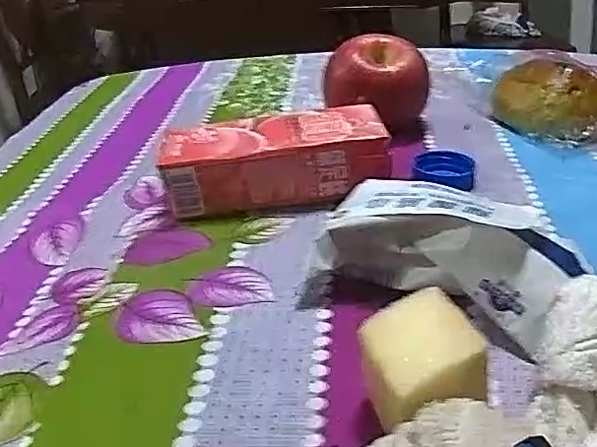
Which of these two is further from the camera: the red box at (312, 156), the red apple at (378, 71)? The red apple.
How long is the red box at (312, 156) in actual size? 0.129 m.
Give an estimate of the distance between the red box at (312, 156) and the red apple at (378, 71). 0.110 m.
